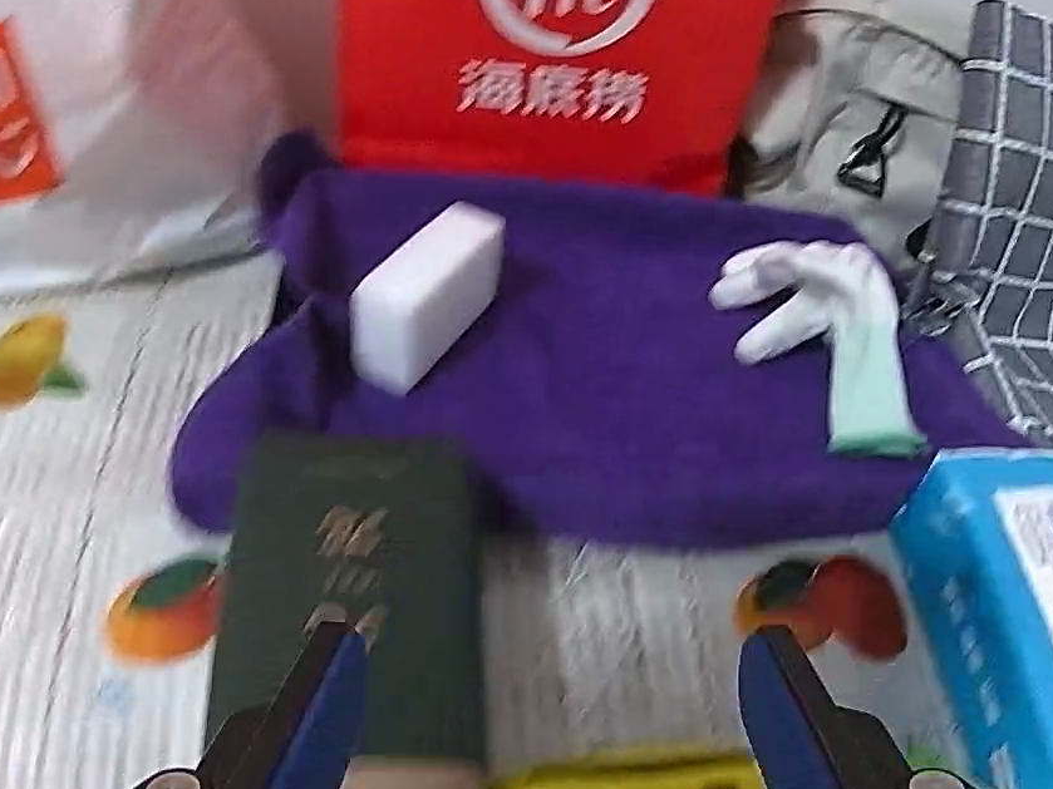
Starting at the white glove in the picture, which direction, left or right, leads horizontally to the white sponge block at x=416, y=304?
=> Left
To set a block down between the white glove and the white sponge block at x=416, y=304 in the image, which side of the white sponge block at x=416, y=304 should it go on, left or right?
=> Right
